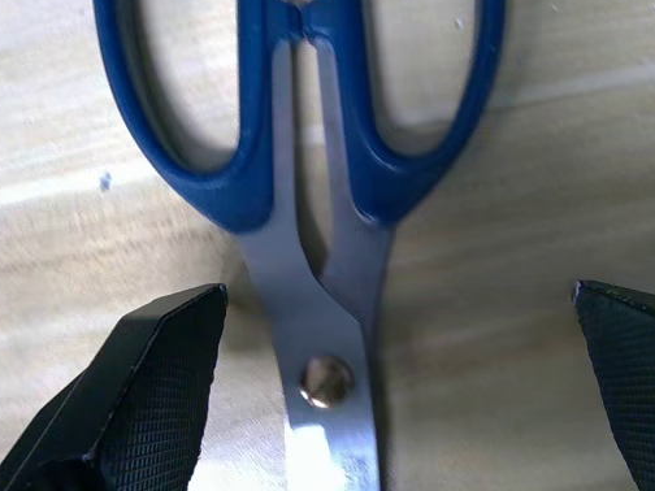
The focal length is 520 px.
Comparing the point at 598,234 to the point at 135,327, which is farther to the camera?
the point at 598,234

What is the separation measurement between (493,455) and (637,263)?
0.050m

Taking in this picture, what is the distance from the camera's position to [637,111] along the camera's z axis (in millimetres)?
101

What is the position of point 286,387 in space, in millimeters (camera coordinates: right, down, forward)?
(-8, 29, 104)

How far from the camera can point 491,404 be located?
0.335ft

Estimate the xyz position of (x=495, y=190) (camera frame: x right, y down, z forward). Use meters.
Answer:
(0.034, -0.011, 0.103)

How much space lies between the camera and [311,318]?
104 mm

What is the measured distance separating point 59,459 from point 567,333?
91 mm

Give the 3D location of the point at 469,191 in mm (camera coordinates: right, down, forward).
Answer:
(29, -11, 103)

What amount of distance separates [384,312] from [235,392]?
35mm

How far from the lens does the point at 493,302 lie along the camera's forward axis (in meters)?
0.102

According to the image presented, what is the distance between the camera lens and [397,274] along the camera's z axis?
0.339 ft

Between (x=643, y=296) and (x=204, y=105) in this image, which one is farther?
(x=204, y=105)

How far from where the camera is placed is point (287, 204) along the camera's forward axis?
4.10 inches

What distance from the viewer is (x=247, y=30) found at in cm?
10.1

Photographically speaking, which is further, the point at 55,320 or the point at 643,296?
the point at 55,320

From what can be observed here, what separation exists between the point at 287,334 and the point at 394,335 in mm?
22

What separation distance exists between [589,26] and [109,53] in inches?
3.79

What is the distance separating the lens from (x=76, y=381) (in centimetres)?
7.0

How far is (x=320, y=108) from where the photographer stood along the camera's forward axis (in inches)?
4.16

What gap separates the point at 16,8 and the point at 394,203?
9.1cm
